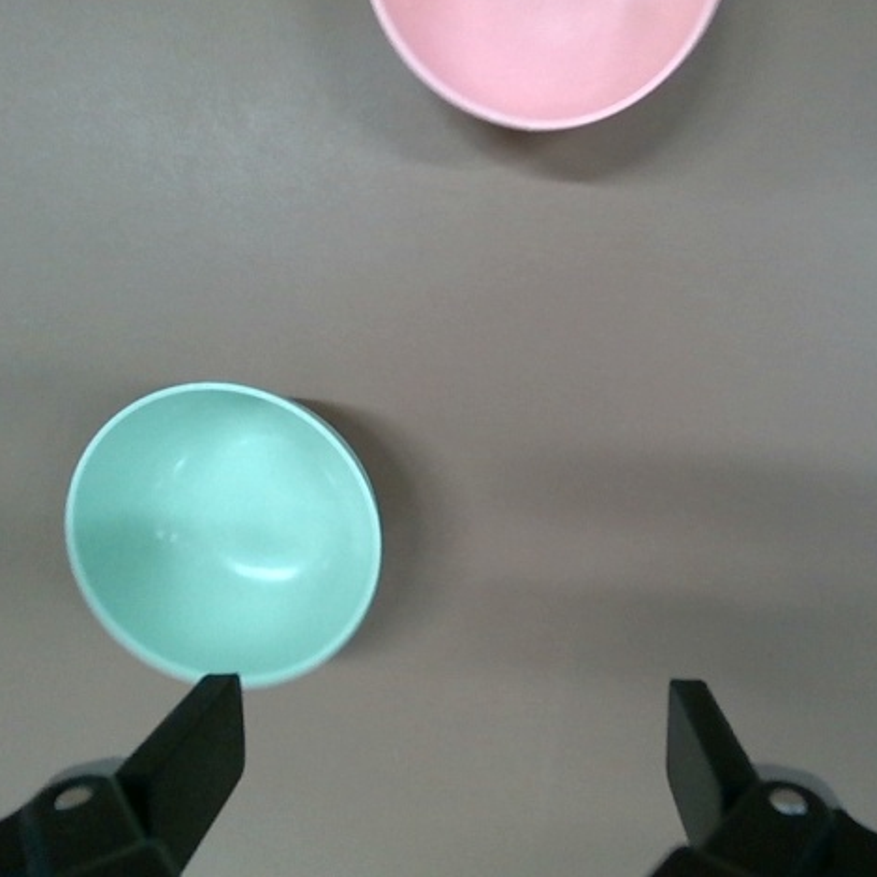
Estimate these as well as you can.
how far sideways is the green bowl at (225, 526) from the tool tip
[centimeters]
12.8 to the left

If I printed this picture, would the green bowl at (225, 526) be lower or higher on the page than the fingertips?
higher

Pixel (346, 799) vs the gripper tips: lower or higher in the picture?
lower

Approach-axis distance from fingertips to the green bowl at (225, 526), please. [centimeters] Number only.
19.5

